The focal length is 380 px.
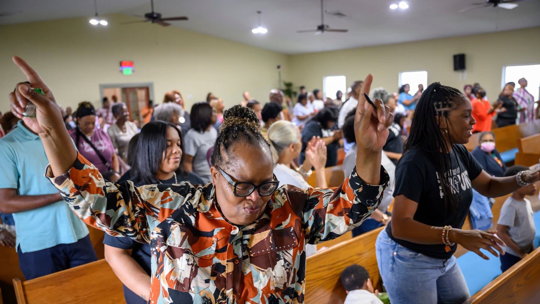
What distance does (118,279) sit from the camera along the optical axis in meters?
2.15

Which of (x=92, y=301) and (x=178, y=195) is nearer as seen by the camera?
(x=178, y=195)

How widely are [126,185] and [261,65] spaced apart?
15.5 meters

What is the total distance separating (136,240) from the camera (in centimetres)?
108

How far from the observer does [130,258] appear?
149cm

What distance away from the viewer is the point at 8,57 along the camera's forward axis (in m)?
9.39

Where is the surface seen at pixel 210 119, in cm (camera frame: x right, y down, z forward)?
(-55, -30, 356)

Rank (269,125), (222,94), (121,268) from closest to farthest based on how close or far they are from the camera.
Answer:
(121,268), (269,125), (222,94)

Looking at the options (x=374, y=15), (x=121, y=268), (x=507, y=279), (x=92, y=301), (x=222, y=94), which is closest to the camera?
(x=121, y=268)

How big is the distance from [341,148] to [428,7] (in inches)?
254

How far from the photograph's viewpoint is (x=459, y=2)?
9.29 meters

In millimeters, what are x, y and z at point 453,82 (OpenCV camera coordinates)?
(6293, -2393, 13062)

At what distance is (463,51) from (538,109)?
4.33 metres

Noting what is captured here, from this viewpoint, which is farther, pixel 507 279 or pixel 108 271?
pixel 108 271

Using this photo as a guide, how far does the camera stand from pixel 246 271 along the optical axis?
3.32 ft

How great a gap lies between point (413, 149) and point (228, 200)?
3.23 feet

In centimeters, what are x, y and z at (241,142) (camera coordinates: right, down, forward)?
(-8, -3, 101)

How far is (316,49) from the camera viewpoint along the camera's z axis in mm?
15992

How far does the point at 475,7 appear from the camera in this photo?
830 centimetres

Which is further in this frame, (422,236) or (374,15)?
(374,15)

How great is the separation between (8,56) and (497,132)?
35.8 feet

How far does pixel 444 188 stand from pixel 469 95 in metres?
10.7

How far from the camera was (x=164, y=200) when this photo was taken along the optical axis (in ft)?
3.40
